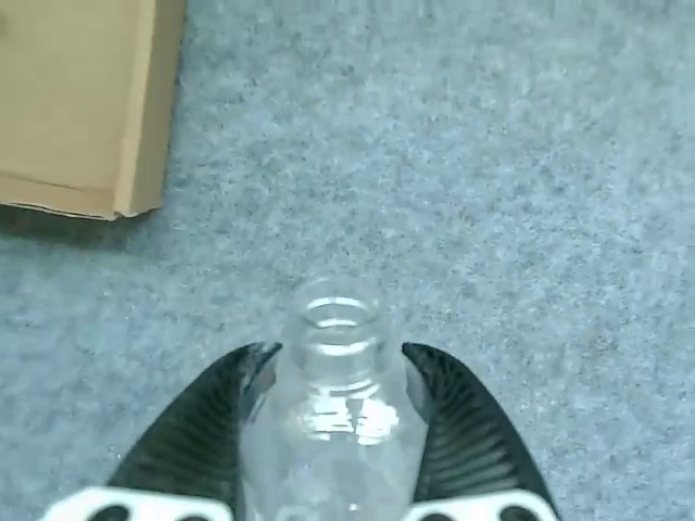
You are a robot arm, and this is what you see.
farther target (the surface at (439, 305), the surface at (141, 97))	surface at (439, 305)
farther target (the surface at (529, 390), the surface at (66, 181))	surface at (529, 390)
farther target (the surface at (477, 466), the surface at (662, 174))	surface at (662, 174)
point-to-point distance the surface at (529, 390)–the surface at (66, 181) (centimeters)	22.8
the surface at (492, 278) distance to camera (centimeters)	22.8
